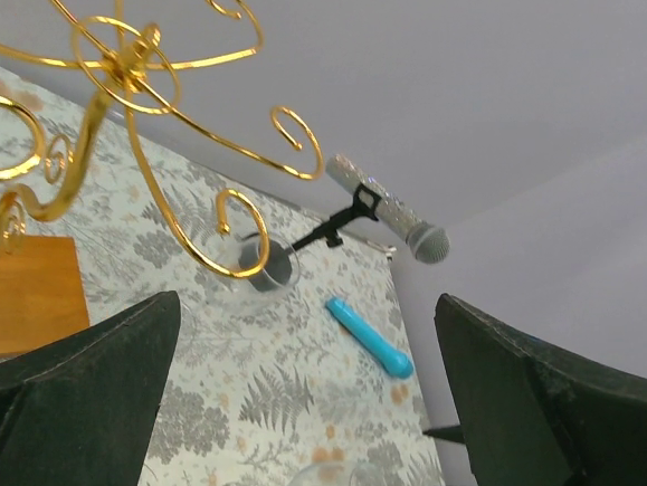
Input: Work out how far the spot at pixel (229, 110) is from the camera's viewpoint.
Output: 66.9 cm
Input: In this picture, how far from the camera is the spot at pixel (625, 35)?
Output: 67.8 cm
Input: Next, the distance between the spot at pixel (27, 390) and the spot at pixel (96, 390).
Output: 2.3 cm
